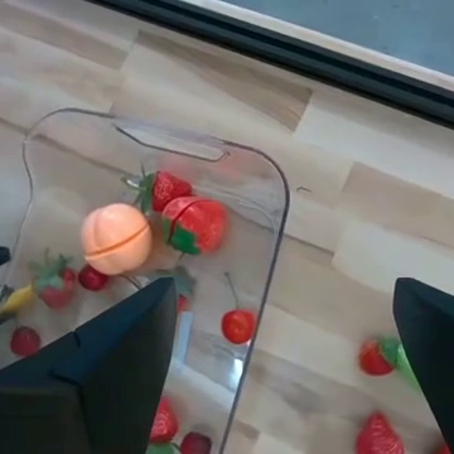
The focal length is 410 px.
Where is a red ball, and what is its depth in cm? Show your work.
Pixel: (238, 320)
Edge pixels: (238, 309), (238, 343)
Size in pixels = 343 - 309 = 34 px
Physical size: about 2.5 cm
Distance = focal length * physical size / size in pixels = 410 * 2.5 / 34 = 30.1 cm
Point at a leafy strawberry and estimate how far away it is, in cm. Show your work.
Pixel: (378, 348)
Edge pixels: (373, 375), (381, 335)
Size in pixels = sqrt((381 - 373)^2 + (375 - 335)^2) = 41 px
Physical size: about 2.9 cm
Distance = focal length * physical size / size in pixels = 410 * 2.9 / 41 = 29.0 cm
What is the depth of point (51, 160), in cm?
36.7
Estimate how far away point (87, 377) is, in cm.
5.9
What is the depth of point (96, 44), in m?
0.381
